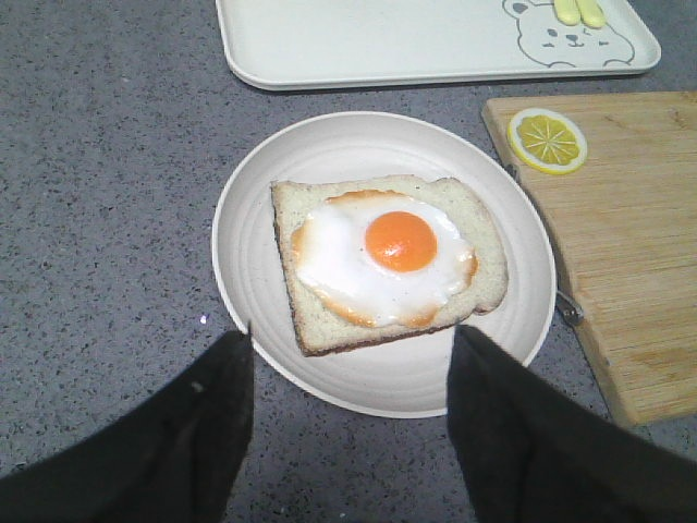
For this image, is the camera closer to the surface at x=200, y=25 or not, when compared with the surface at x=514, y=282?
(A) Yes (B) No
B
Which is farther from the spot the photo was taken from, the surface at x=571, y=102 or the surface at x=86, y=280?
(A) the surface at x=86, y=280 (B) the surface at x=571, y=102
B
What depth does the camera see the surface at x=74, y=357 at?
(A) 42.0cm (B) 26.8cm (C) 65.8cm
B
